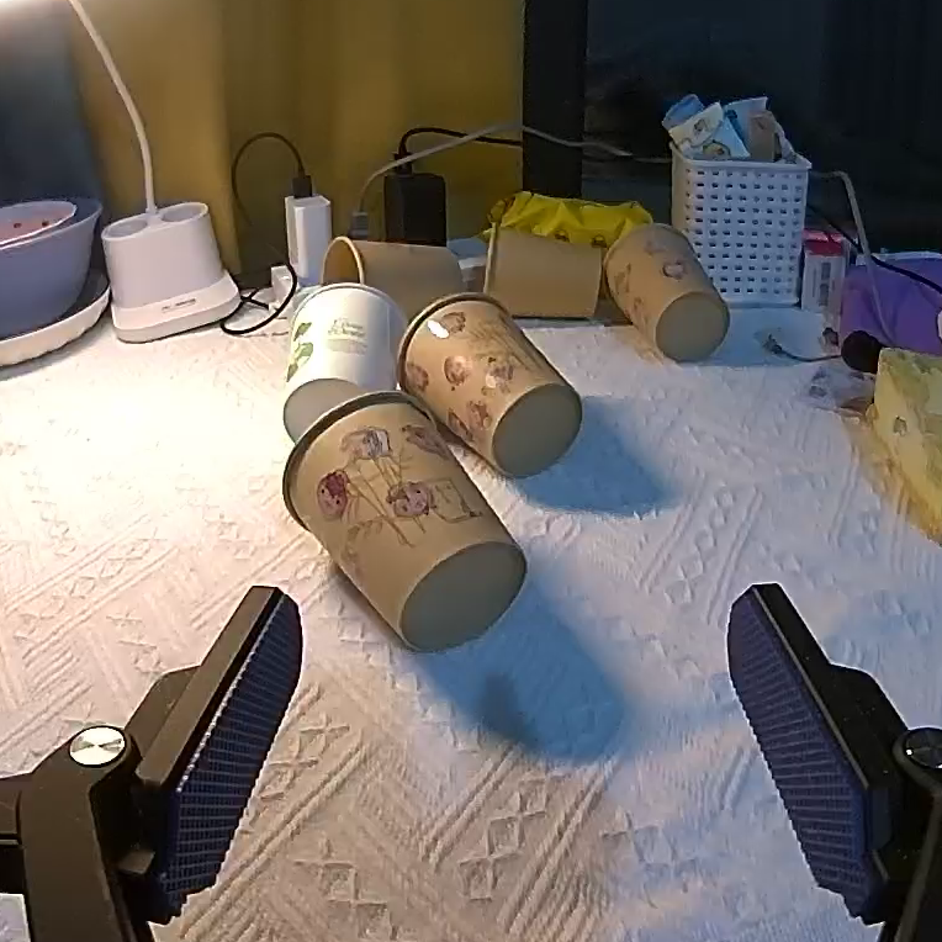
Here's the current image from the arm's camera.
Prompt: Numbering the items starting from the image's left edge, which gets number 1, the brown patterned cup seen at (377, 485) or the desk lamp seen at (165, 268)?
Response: the desk lamp

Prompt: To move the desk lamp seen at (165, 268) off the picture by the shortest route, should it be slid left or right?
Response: left

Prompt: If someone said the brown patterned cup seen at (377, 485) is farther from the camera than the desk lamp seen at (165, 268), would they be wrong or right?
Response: wrong

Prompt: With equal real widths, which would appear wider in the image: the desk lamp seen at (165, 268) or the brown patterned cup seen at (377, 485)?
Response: the brown patterned cup

